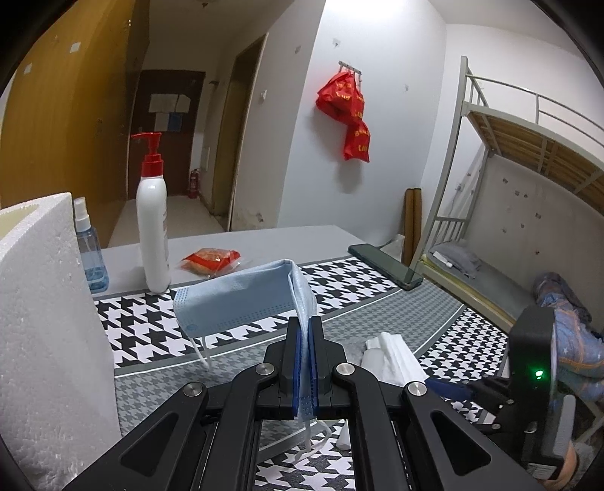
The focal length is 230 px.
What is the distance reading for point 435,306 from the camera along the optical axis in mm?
363

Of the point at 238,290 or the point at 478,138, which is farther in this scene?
the point at 478,138

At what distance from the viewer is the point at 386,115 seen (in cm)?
144.5

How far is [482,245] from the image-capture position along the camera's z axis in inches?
66.20

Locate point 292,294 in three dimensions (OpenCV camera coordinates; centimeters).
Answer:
(-0.6, 1.7, 12.6)

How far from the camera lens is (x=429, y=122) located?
1.758 meters

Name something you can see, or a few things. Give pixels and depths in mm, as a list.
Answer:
- mask (242, 298): 140 mm

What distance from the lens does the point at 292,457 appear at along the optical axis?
13.2 cm

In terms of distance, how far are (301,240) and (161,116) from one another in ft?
11.565

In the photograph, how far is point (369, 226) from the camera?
194.2cm

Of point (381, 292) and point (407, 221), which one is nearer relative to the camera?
point (381, 292)

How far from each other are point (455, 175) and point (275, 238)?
2178mm

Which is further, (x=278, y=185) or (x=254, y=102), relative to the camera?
(x=254, y=102)

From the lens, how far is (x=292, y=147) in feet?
3.967

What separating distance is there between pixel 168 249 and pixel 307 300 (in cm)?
33.7

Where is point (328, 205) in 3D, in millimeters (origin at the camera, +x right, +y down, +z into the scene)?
(169, -396, 1573)

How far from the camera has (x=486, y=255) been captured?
1.659 meters

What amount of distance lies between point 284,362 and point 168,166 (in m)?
3.798
